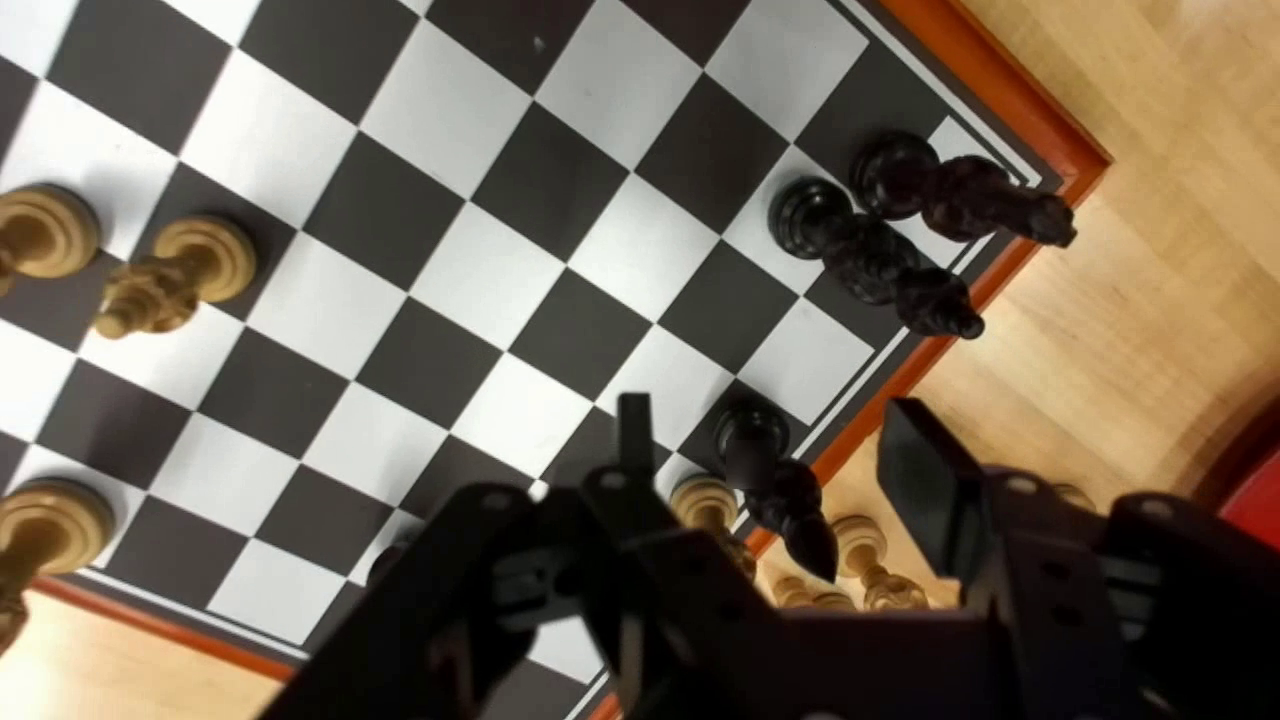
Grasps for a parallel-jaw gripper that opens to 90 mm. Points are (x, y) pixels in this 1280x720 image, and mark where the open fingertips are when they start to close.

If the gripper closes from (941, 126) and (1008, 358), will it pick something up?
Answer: Yes

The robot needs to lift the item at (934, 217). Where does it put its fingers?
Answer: [[894, 334], [1026, 143]]

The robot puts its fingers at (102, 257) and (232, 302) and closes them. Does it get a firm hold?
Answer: Yes

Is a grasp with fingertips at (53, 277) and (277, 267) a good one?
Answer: Yes

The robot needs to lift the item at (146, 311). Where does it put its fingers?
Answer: [[86, 253], [245, 307]]

